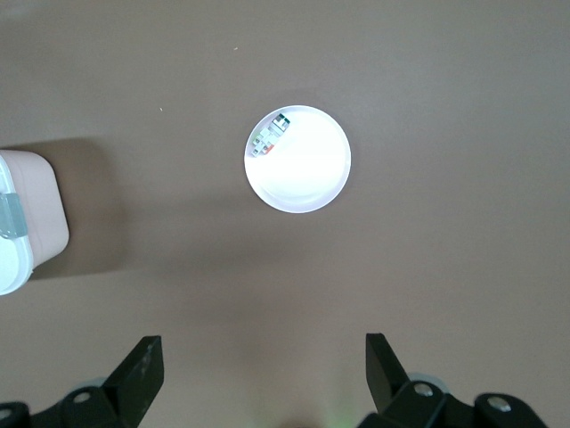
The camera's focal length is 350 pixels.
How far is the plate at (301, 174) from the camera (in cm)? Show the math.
Actual span ≈ 18.5 cm
Opposite edges: (297, 105), (297, 212)
Span in the image = 212 − 105 = 107 px
Distance = focal length × actual span / span in the image = 350 × 18.5 / 107 = 60.5 cm
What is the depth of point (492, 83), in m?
0.57
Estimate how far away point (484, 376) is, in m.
0.68
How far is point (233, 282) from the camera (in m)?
0.66
